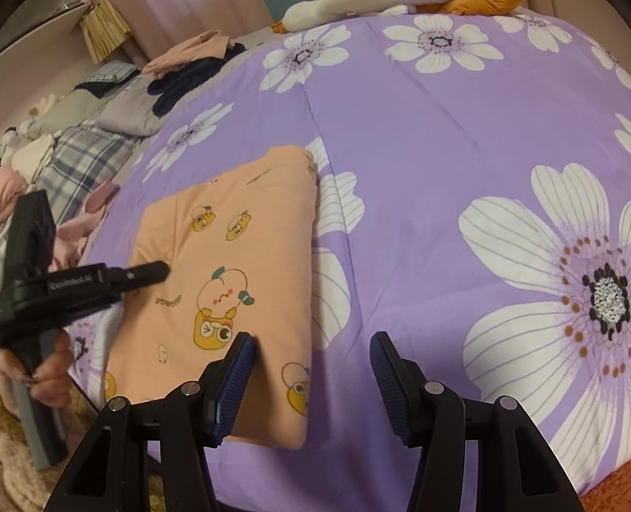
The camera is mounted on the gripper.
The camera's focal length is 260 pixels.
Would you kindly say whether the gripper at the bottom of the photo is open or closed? The gripper is open.
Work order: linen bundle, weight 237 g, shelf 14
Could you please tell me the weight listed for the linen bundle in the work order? 237 g
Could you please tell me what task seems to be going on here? It looks like clothes or other fabric items are being folded on a bed.
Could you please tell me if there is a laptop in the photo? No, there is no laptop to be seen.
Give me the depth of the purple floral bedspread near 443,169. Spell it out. nineteen centimetres
